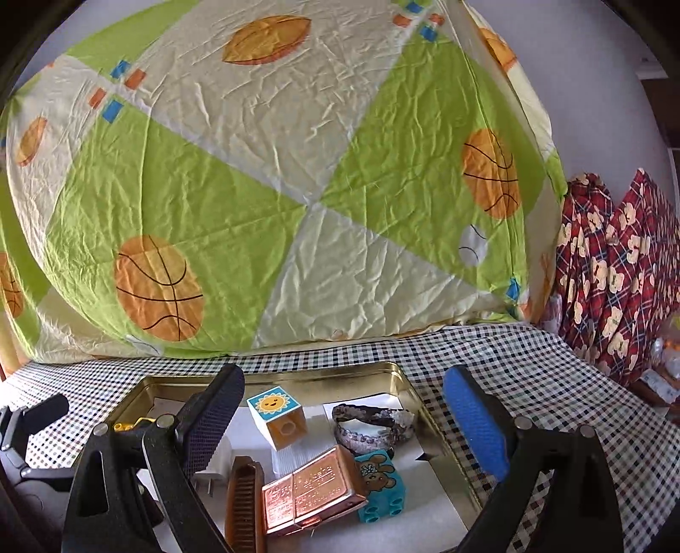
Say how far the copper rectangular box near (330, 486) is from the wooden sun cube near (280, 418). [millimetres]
about 66 mm
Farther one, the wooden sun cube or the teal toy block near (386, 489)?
the wooden sun cube
